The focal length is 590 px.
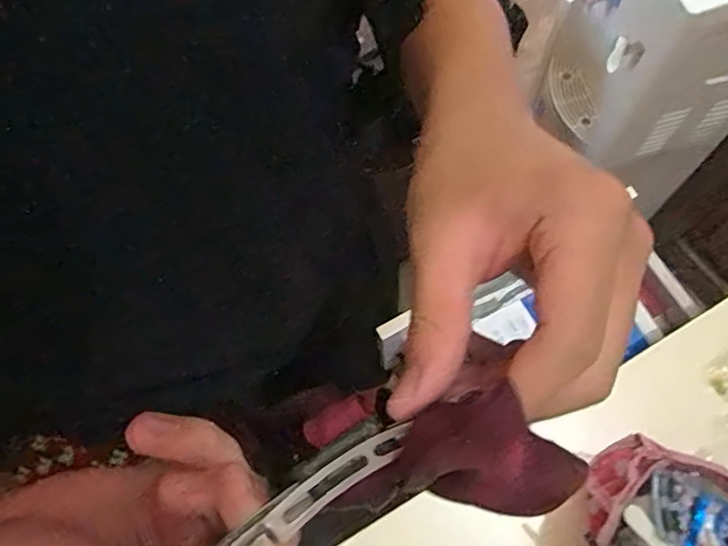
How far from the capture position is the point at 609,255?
0.157 meters

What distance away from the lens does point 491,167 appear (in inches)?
7.34

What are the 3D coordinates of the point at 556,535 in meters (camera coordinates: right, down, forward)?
(0.172, 0.233, 0.501)

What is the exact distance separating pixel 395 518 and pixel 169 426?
1.293 ft

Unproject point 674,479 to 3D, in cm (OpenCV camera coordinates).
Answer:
(24.9, 16.6, 44.7)

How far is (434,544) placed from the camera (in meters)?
0.530

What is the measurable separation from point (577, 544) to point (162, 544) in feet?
1.313

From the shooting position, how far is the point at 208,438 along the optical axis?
21.0cm

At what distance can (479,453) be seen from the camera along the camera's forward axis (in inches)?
5.92

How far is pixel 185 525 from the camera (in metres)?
0.224

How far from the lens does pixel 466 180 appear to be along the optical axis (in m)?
0.190

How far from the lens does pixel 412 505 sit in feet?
1.807

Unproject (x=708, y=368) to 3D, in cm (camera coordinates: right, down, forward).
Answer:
(34.1, 9.5, 55.1)

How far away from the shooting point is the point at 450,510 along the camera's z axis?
0.538m
